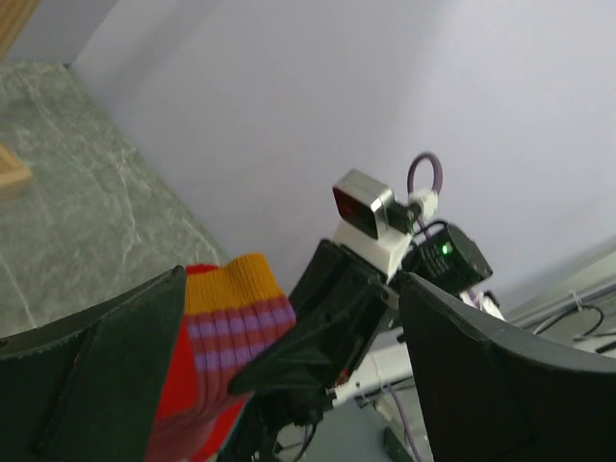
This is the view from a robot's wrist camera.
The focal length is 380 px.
<question>the depth at the striped sock in cm? Digits only.</question>
<answer>25.8</answer>
<question>How far laterally do the gripper fingers have to travel to be aligned with the striped sock in cm?</question>
<answer>left 4.2</answer>
